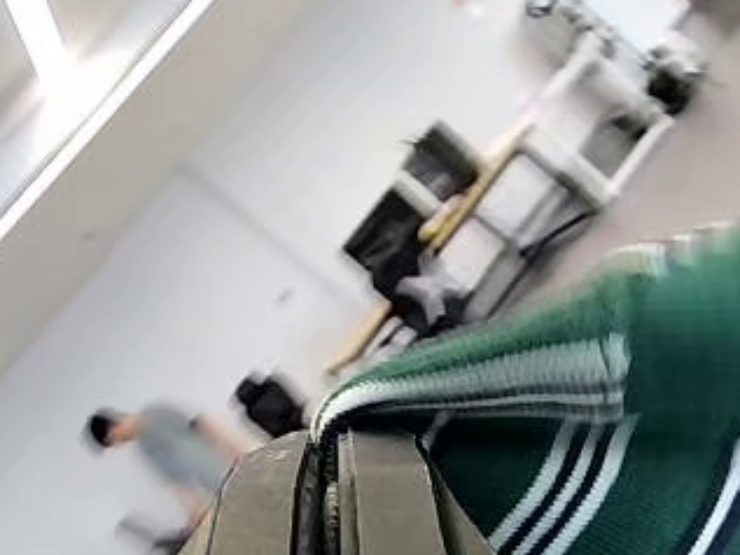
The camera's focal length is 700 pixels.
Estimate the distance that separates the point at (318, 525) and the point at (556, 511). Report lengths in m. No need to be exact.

0.04 m

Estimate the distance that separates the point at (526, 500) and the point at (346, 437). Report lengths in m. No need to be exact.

0.03 m

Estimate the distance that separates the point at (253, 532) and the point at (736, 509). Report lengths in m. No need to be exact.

0.07 m

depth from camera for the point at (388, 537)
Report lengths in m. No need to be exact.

0.07 m

